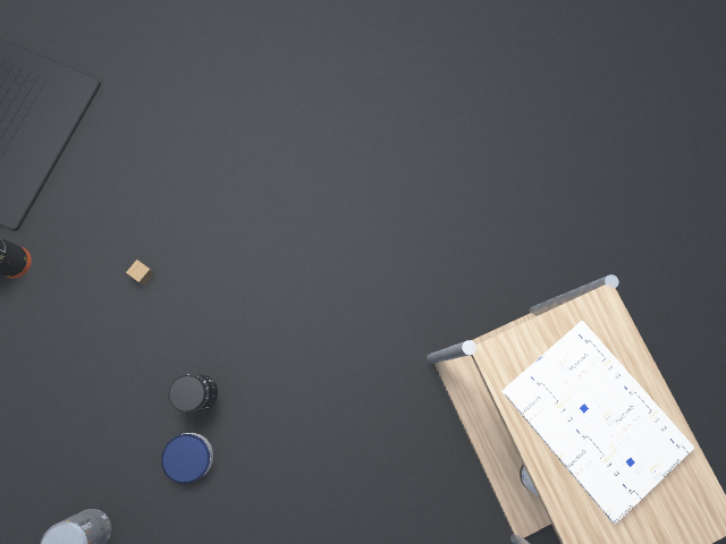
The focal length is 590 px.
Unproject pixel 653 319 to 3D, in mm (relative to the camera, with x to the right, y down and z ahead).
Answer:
(569, 92, 1148)

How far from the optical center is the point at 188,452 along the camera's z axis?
1033 millimetres

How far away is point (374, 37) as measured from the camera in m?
1.24

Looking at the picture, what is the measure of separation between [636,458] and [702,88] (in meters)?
0.88

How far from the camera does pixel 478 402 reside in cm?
109.1

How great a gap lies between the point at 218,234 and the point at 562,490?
2.472 ft

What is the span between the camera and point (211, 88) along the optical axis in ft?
3.95

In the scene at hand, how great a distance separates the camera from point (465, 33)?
125.0 centimetres

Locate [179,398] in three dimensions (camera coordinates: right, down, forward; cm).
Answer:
(-30.7, 21.2, 98.5)

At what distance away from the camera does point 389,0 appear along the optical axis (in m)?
1.26

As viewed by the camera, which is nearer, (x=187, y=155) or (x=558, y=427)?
(x=558, y=427)

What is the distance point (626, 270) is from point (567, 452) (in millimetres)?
535

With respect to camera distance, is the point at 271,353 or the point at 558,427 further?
the point at 271,353

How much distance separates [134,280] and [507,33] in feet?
3.03

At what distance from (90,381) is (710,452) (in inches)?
45.87

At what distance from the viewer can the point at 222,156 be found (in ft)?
3.86

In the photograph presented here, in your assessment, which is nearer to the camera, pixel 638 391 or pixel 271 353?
pixel 638 391

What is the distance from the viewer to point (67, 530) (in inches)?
36.67

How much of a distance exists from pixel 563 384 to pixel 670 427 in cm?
15.1

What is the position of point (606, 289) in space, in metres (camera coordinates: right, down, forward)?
(0.337, 0.024, 0.814)

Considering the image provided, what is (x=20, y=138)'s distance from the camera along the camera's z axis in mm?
1154
